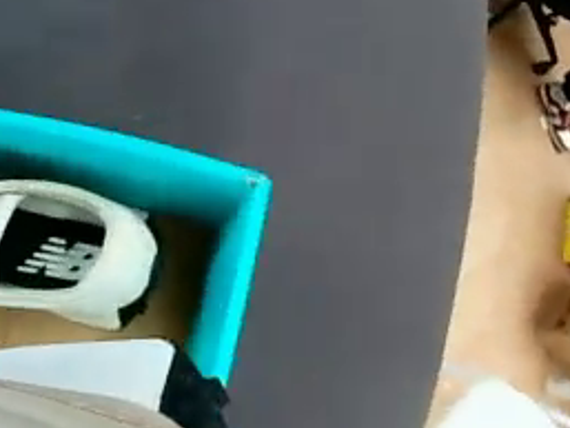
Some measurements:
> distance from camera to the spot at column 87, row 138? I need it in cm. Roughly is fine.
23 cm
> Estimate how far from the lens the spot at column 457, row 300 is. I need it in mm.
1308 mm
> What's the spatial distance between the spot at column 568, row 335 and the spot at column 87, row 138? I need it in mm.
1487 mm
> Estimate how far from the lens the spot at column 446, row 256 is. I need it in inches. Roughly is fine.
17 in
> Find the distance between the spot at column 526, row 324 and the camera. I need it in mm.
1388 mm
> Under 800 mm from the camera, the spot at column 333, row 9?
yes
